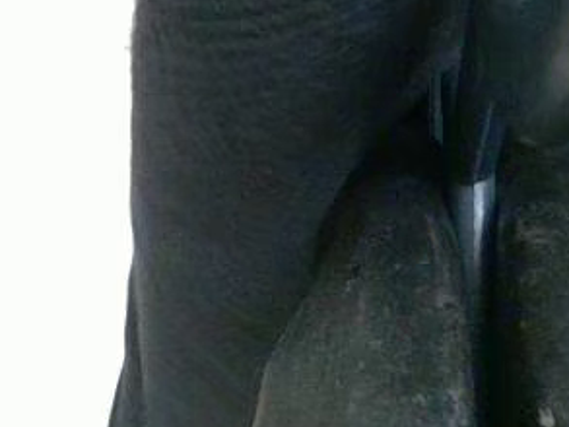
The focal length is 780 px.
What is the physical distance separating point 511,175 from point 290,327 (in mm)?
25

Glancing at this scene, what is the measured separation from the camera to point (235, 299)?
9.6 centimetres

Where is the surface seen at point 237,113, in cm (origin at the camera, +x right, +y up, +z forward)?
(-0.4, 1.0, 7.5)

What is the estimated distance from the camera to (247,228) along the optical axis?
8.7cm

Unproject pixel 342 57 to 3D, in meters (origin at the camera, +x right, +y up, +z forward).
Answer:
(0.006, 0.015, 0.072)

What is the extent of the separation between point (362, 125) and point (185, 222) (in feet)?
0.075

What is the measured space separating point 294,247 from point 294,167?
1.2 centimetres

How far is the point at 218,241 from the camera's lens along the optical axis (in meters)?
0.089

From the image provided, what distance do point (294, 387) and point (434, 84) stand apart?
3.7 cm

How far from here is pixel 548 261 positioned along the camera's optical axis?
0.201 ft

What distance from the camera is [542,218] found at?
2.55 inches

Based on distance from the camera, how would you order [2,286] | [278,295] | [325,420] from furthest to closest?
[2,286]
[278,295]
[325,420]

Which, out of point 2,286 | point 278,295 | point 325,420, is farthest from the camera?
point 2,286

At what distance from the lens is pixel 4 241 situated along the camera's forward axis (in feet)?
2.903

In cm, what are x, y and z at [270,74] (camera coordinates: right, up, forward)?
(-0.1, 1.3, 7.3)

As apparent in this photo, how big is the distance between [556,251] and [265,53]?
0.031 metres

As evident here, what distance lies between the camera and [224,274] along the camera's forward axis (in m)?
0.093

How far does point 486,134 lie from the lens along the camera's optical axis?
69 millimetres

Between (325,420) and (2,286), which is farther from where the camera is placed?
(2,286)

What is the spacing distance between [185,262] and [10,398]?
774 mm

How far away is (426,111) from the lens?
0.269 ft

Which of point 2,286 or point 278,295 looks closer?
point 278,295

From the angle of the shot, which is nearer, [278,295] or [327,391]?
[327,391]
